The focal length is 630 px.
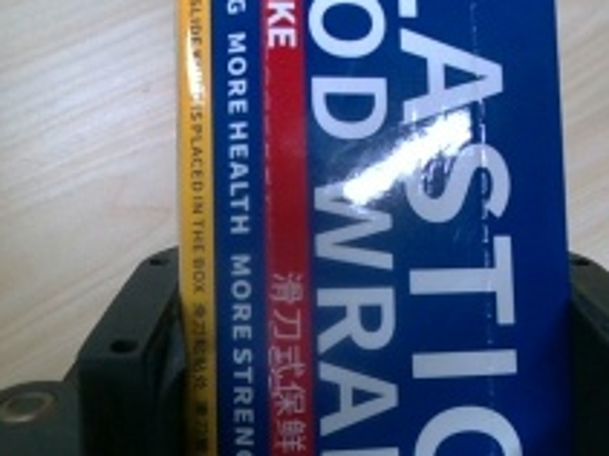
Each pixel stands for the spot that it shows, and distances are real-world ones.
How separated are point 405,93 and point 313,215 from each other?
0.022 m

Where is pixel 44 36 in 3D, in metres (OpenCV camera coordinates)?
(-0.107, -0.079, 0.261)

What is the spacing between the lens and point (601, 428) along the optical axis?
0.078 metres

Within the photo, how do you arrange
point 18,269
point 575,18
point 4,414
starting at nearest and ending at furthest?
point 4,414 < point 18,269 < point 575,18

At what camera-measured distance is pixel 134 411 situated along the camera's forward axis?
0.070 metres

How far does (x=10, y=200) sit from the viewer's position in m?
0.262

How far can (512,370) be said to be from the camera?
8.5cm

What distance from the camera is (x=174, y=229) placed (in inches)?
10.89

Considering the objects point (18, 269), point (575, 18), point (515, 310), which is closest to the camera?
point (515, 310)

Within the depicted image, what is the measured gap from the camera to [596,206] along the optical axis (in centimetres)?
32.0

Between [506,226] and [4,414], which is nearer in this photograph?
[4,414]

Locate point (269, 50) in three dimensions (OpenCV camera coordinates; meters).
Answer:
(-0.005, -0.025, 0.088)

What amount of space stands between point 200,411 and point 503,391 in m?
0.041

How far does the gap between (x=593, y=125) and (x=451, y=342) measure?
27.2 cm

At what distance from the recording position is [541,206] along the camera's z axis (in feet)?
0.290

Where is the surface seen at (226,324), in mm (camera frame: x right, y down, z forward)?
(-10, 13, 83)

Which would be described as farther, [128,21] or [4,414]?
[128,21]

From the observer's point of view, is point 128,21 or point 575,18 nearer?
point 128,21

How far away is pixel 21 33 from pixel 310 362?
233 mm

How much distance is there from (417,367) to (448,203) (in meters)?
0.023

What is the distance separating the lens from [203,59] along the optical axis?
0.289 ft

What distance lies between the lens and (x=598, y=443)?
0.257 feet
